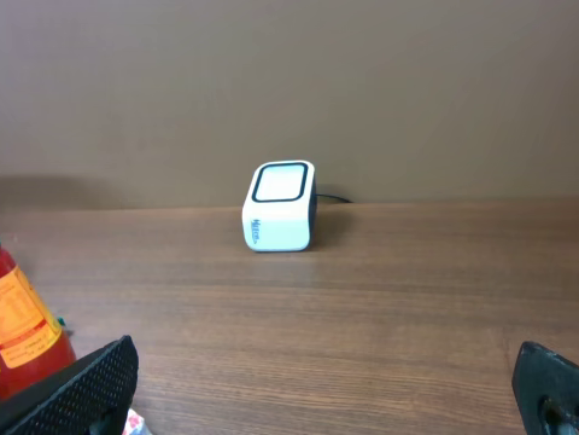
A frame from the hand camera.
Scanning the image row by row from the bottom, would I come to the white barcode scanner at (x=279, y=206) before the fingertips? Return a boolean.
false
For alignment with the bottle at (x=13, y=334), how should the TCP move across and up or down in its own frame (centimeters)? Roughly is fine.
left 24 cm, down 14 cm
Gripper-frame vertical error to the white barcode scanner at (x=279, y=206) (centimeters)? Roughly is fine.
down 13 cm
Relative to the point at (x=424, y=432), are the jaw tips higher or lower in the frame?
higher
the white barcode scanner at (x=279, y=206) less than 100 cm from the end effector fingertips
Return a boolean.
true
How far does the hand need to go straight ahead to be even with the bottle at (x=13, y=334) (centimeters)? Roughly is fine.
around 16 cm
